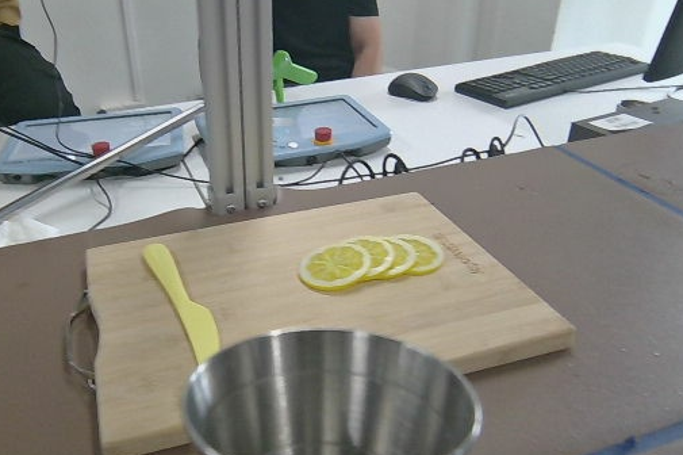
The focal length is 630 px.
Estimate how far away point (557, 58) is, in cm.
142.9
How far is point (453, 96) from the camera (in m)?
1.264
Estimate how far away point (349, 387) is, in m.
0.167
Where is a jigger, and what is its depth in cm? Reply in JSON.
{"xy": [332, 438], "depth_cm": 16.9}
